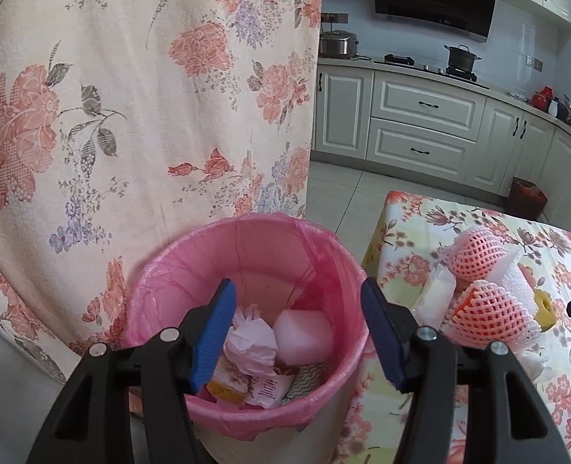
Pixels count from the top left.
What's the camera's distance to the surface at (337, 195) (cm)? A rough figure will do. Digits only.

159

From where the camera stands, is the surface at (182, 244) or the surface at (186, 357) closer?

surface at (186, 357)

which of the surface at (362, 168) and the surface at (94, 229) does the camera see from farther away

surface at (362, 168)

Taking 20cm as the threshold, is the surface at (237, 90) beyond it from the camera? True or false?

True.

